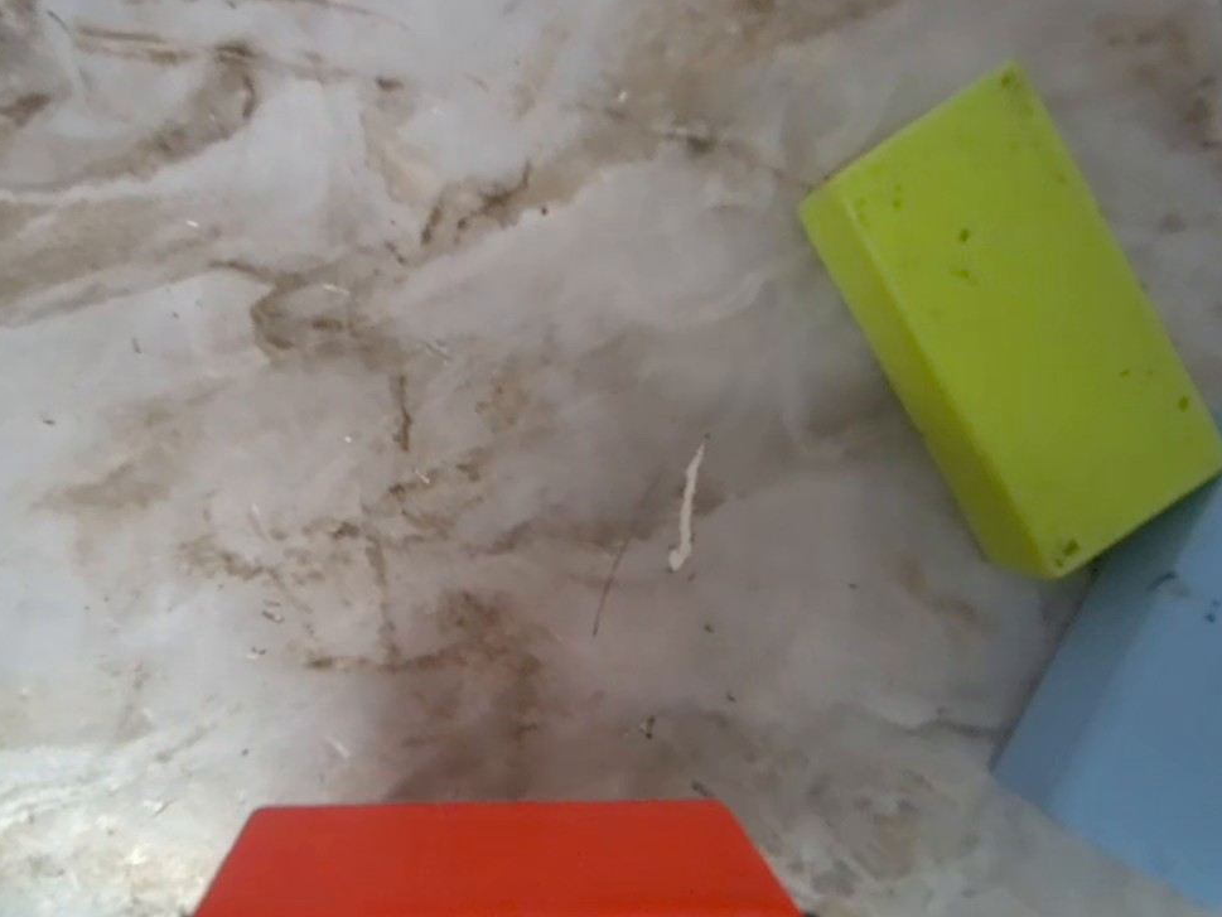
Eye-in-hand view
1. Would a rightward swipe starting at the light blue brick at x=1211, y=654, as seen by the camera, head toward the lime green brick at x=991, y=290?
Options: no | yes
no
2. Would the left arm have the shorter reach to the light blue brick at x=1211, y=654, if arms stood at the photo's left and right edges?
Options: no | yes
no
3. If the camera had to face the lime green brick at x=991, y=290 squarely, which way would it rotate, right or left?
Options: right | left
right
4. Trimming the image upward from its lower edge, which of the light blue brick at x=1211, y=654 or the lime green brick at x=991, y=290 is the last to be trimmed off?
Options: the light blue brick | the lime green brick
the lime green brick
